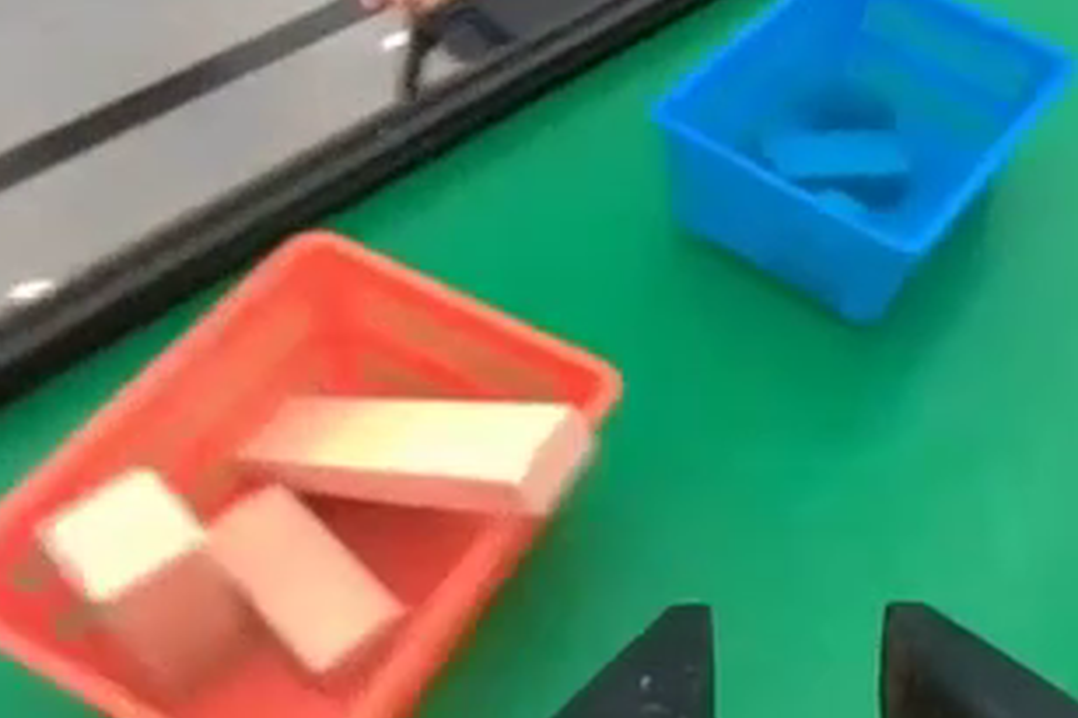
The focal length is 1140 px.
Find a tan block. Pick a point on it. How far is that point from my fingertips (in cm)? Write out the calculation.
Where the fingertips would meet: pixel (814, 662), depth ≈ 11.0 cm
Tan block: pixel (323, 604), depth ≈ 31.6 cm
Forward = object depth - fingertip depth = 31.6 - 11.0 = 20.6 cm
Right of the fingertips ≈ -11.7 cm
Down from the fingertips ≈ 2.0 cm
Straight-line distance = √(forward² + right² + down²) = √(20.6² + (-11.7)² + 2.0²) = 23.8 cm
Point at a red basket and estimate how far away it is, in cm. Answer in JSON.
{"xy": [337, 327], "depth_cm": 36.9}
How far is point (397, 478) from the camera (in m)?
0.318
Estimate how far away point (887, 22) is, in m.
0.501
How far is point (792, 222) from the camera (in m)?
0.414
